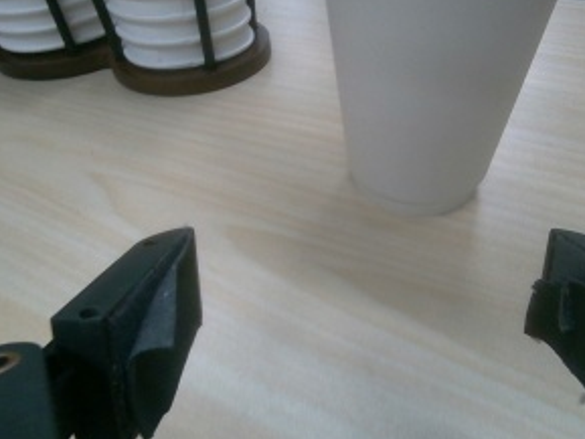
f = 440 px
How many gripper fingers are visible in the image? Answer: Two fingers.
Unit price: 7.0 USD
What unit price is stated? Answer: The stated unit price is 7.0 USD.
Please tell me the depth of the surface at [367, 219] as seen from the camera. Answer: Looks like 18.7 centimetres.
From the camera, how far is the surface at [316, 37]? Answer: Somewhere near 32.5 centimetres.
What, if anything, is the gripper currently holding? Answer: Nothing; it is empty.
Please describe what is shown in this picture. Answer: The picture shows two dark gripper fingers above a light wood-grain surface, with a pale, tapered, cup-like object and white ridged items in a dark-framed holder behind them.
How much distance separates the camera from the cup located at [430, 90]? Answer: Close to 13.9 centimetres.
Out of the surface at [399, 411] and the surface at [567, 41], which is closer in? Answer: The surface at [399, 411] is closer.
